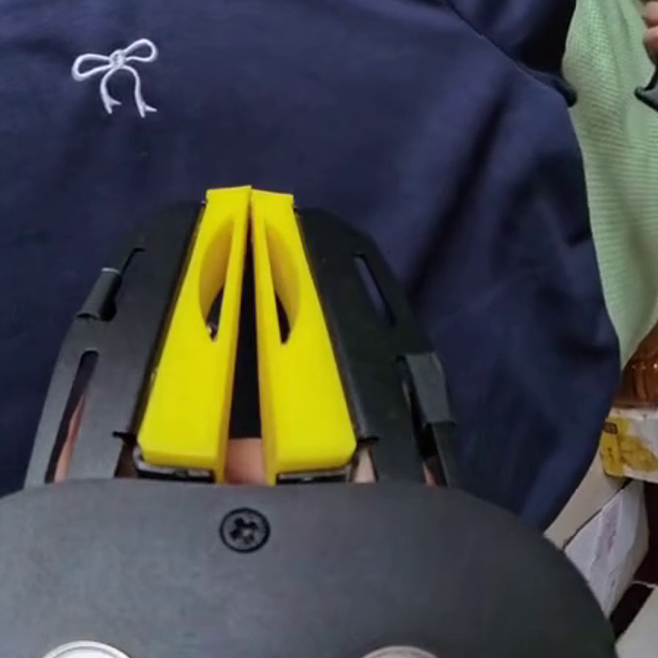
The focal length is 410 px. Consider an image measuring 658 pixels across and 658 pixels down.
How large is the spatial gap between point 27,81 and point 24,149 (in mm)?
33

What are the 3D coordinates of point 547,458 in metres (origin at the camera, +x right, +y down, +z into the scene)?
(0.139, 0.088, 0.248)

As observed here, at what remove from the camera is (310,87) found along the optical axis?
0.18 metres

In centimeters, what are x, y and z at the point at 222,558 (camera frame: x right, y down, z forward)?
(-1.3, 3.2, 5.2)

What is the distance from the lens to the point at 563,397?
0.841 feet

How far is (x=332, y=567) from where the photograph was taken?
0.178 feet

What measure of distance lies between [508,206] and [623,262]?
216 millimetres

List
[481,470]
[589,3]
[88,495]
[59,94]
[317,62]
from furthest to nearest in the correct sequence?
[589,3] > [481,470] > [317,62] > [59,94] > [88,495]

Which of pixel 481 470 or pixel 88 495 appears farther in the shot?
pixel 481 470

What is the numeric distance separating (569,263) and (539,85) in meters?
0.13

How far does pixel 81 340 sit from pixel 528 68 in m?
0.34

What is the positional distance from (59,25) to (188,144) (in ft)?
0.29

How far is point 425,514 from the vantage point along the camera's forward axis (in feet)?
0.20

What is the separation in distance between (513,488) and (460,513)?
217 mm

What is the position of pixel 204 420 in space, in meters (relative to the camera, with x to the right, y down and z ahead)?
(-0.021, 0.017, 0.071)

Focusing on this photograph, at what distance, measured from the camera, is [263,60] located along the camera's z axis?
17.0 cm

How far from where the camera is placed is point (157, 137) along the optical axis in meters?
0.15

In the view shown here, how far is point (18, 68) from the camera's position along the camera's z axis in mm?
121

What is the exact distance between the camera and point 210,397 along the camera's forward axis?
74mm

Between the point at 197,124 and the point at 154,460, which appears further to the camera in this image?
the point at 197,124

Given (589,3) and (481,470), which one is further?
(589,3)

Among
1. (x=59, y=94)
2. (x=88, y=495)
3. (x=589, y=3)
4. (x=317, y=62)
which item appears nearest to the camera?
(x=88, y=495)

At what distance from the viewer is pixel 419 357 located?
0.286 ft
